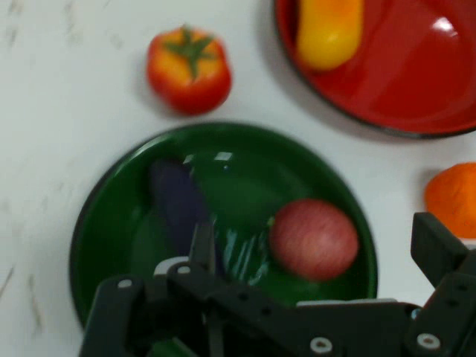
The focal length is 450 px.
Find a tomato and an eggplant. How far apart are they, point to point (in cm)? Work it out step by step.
Tomato: at (188, 68), depth ≈ 35.6 cm
Eggplant: at (178, 201), depth ≈ 32.5 cm
Offset in the image plane ≈ 10.3 cm
Depth offset = 35.6 − 32.5 = 3.1 cm
Straight-line distance = √(offset in the image plane² + depth offset²) = √(10.3² + 3.1²) = 10.8 cm
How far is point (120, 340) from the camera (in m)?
0.103
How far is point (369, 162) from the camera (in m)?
0.405
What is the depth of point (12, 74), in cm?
39.5
